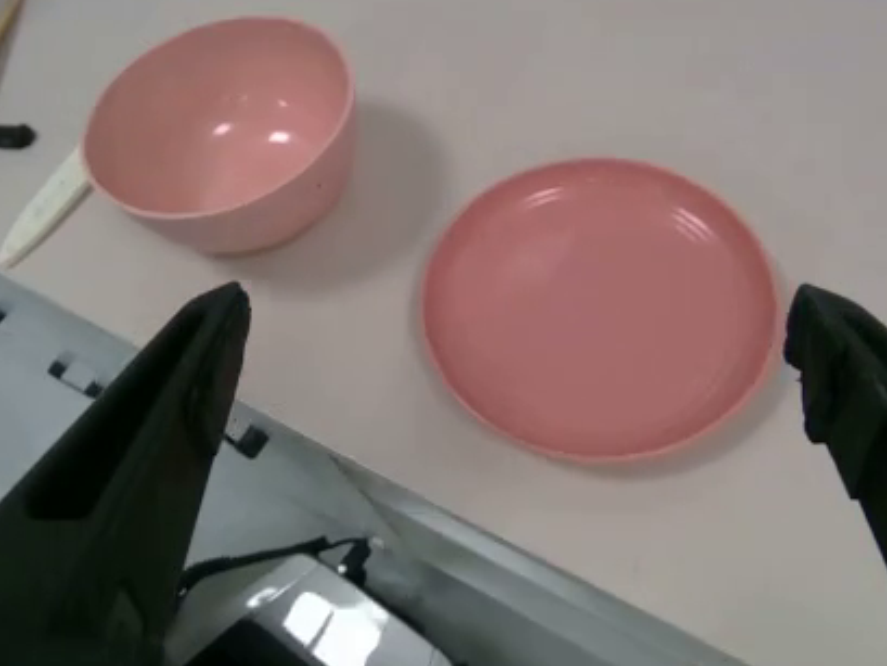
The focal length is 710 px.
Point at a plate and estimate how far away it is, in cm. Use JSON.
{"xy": [599, 311], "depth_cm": 35.8}
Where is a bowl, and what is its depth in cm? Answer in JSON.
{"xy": [220, 142], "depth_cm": 42.5}
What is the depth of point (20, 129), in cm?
47.8
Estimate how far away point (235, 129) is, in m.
0.425
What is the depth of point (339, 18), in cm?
50.0
